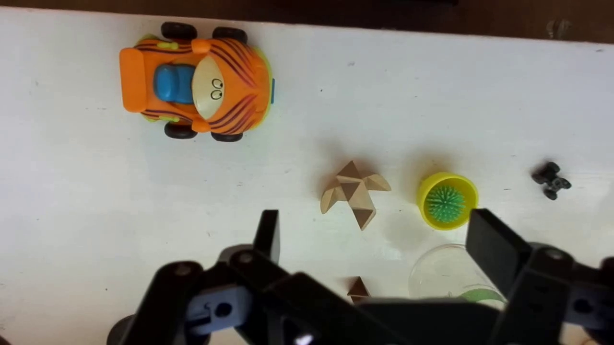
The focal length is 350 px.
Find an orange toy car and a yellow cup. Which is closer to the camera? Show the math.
Orange toy car: pixel (235, 82), depth ≈ 27.3 cm
Yellow cup: pixel (425, 201), depth ≈ 34.9 cm
Comparison: 27.3 < 34.9
Closer: orange toy car
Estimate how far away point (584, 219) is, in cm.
39.0
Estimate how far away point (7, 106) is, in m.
0.323
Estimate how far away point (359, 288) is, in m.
0.396
